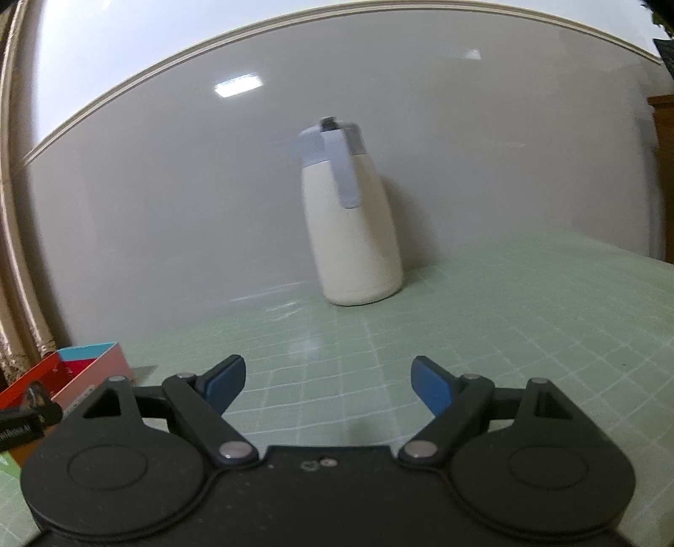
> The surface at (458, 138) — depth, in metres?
0.49 m
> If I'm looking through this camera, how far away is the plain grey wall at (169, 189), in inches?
21 in
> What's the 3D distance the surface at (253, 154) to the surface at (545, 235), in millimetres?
593 mm
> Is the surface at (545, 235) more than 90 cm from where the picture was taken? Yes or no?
No
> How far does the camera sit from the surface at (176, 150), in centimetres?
51 cm
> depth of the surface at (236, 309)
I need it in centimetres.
56 cm
